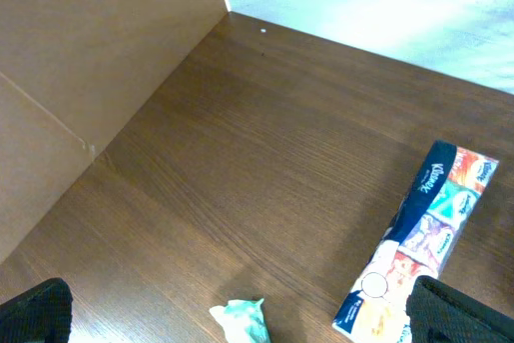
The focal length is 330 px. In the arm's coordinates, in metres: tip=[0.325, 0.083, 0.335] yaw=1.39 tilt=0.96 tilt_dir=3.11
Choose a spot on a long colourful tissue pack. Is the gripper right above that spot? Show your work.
Long colourful tissue pack: pixel (456, 171)
Going straight down, the gripper lands at: (311, 338)
Gap right in the image ≈ 0.188 m
Gap up in the image ≈ 0.176 m
Image right, in the arm's axes = (cos(yaw), sin(yaw)) = (cos(1.39), sin(1.39)) = (0.180, 0.984)
Image up, in the arm's axes = (-sin(yaw), cos(yaw)) = (-0.984, 0.180)
Move = gap right × image right + gap up × image up = 0.188 × (0.180, 0.984) + 0.176 × (-0.984, 0.180) = (-0.139, 0.217) m
New position = tip + move = (0.325, 0.083) + (-0.139, 0.217) = (0.186, 0.300) m
Length of the move = √((-0.139)² + 0.217²) = 0.258 m
Lined up (within 0.02 m)? 0.258 ≥ 0.02, so no
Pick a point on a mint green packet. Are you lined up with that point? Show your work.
Mint green packet: pixel (239, 318)
Going straight down, the gripper lands at: (311, 338)
Gap right in the image ≈ -0.080 m
Gap up in the image ≈ 0.020 m
Image right, in the arm's axes = (cos(yaw), sin(yaw)) = (cos(1.39), sin(1.39)) = (0.180, 0.984)
Image up, in the arm's axes = (-sin(yaw), cos(yaw)) = (-0.984, 0.180)
Move = gap right × image right + gap up × image up = -0.080 × (0.180, 0.984) + 0.020 × (-0.984, 0.180) = (-0.034, -0.075) m
New position = tip + move = (0.325, 0.083) + (-0.034, -0.075) = (0.291, 0.008) m
Length of the move = √((-0.034)² + (-0.075)²) = 0.082 m
Lined up (within 0.02 m)? 0.082 ≥ 0.02, so no
